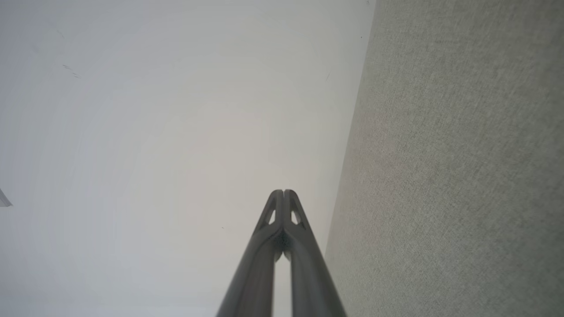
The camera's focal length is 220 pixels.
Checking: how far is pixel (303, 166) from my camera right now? 60.0 cm
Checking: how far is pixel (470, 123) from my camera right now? 13.9 cm
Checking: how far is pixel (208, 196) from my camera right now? 61.3 cm
